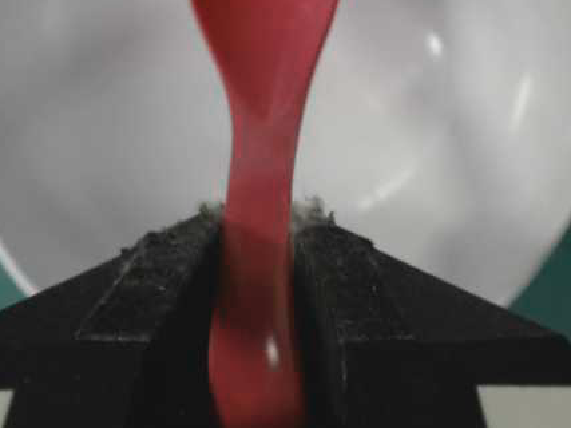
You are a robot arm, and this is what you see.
Q1. Assess if the spot at pixel (92, 392) is at a larger distance from the camera than the spot at pixel (277, 286).
A1. No

Q2. How far are the spot at pixel (72, 3) and the spot at pixel (464, 50) from each other in millimetres?
A2. 107

Q3. Find the distance between the spot at pixel (310, 122) and the camera. Give it in millimetres.
A3. 254

Q4. Tell me the distance from the viewpoint to the spot at pixel (341, 12). Give it in millimetres.
A4. 252

Q5. Roughly how far is the spot at pixel (400, 143) from the spot at pixel (92, 392) in the actual scene in millimetres?
A5. 174

